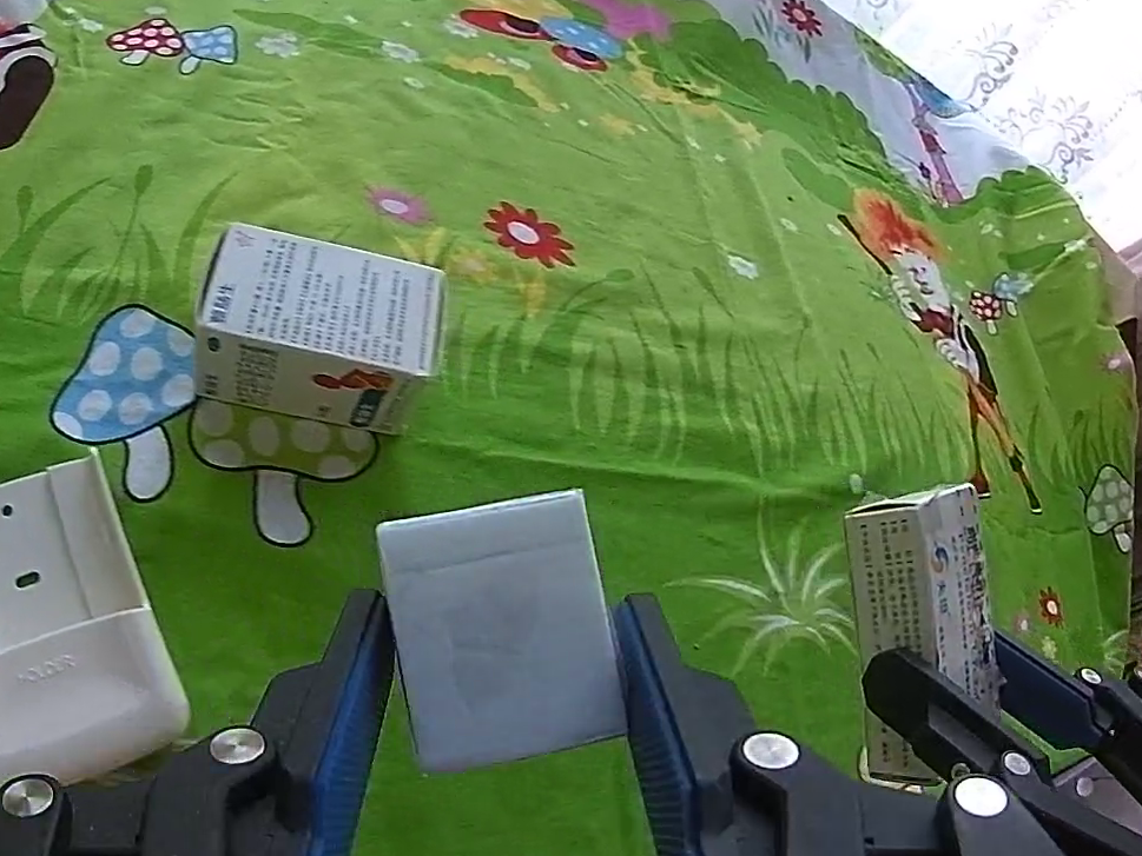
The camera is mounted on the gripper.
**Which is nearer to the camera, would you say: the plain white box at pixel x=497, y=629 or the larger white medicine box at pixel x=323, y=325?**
The plain white box.

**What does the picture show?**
Two grippers with black and blue jaws are holding boxes above a green cartoon-print cloth, with another printed box and a white plastic holder nearby.

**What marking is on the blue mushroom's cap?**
The blue mushroom cap has white spots.

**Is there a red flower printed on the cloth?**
Yes, the cloth has a red flower printed on it.

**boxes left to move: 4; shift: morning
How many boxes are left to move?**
4 boxes

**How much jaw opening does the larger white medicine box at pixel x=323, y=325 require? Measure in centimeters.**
About 6.8 centimetres.

